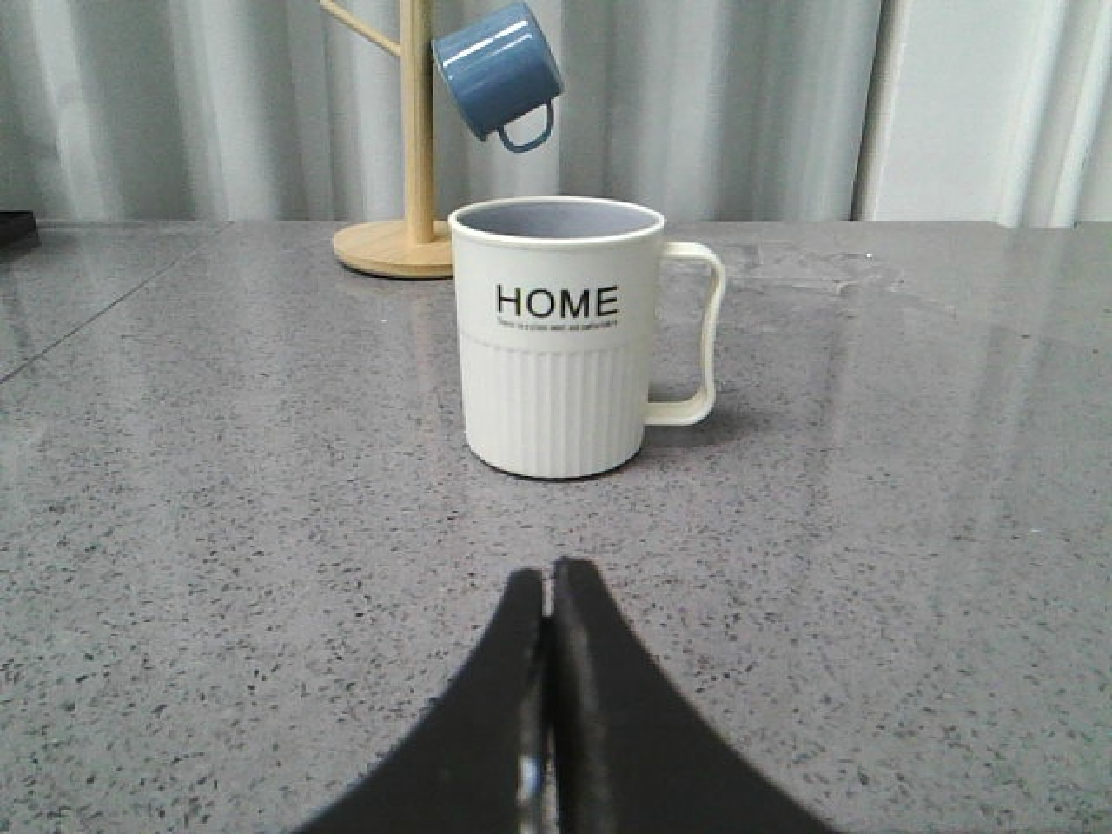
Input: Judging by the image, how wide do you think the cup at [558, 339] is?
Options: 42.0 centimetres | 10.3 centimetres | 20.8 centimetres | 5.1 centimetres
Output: 10.3 centimetres
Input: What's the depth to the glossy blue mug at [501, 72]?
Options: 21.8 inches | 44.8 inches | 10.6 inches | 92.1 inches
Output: 21.8 inches
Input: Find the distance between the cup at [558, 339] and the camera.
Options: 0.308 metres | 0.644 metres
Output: 0.308 metres
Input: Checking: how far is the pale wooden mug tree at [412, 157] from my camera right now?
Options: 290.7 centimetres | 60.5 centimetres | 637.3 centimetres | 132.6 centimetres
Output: 60.5 centimetres
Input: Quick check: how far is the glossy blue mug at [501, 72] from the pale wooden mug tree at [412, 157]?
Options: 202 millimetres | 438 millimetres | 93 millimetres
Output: 93 millimetres
